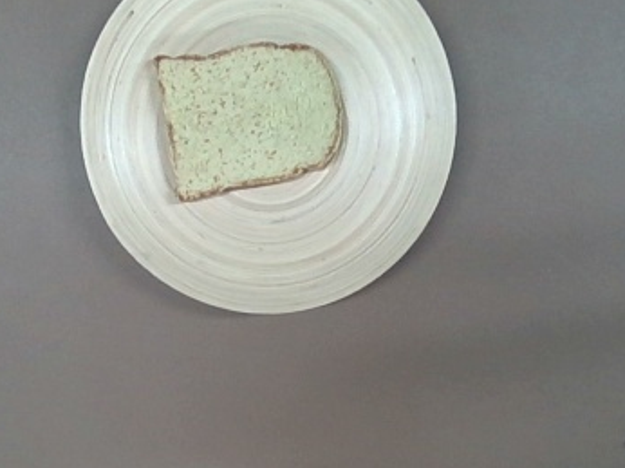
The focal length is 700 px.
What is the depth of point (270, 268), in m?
0.601
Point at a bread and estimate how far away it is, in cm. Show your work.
Position in the image: (255, 114)
Endpoints: (169, 129), (342, 103)
Apparent span = √((342 − 169)² + (129 − 103)²) = 175 px
Physical span ≈ 14.4 cm
Distance = focal length × physical span / apparent span = 700 × 14.4 / 175 = 57.6 cm
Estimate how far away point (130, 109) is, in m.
0.579
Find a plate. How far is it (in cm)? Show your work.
Position in the image: (295, 244)
Endpoints: (82, 121), (456, 121)
Apparent span = 456 − 82 = 374 px
Physical span ≈ 30.4 cm
Distance = focal length × physical span / apparent span = 700 × 30.4 / 374 = 56.9 cm
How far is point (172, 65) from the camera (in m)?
0.565
